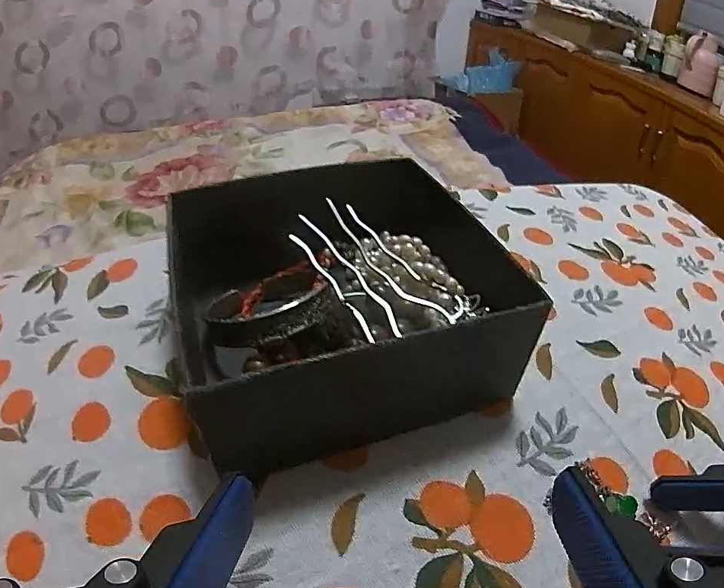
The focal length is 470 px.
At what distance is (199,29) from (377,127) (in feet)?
3.35

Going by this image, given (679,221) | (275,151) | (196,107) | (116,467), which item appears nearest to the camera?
(116,467)

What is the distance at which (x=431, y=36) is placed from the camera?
192.3cm

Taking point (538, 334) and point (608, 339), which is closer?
point (538, 334)

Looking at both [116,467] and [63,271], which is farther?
[63,271]

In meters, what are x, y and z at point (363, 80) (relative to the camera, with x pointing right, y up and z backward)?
(-0.010, 0.975, -1.980)

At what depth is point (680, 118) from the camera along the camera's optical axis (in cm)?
111.5

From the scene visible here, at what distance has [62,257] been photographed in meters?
0.73

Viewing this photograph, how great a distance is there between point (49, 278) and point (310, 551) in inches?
9.35

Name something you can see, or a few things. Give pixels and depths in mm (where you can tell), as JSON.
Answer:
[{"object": "black open box", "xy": [374, 379], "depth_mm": 148}, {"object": "dark bangle", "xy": [267, 321]}, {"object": "bed", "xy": [223, 155], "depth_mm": 1074}, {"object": "silver hair comb", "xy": [359, 266]}, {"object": "rounded table", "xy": [23, 443], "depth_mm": 164}]

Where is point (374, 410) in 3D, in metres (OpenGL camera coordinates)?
(0.004, -0.040, -0.160)

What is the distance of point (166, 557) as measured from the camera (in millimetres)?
76

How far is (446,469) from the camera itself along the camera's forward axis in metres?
0.17

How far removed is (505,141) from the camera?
3.880 ft

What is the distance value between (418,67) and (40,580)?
2.24 metres

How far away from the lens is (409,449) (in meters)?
0.17

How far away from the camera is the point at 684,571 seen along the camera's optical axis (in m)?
0.06

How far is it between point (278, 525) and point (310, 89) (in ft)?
6.79
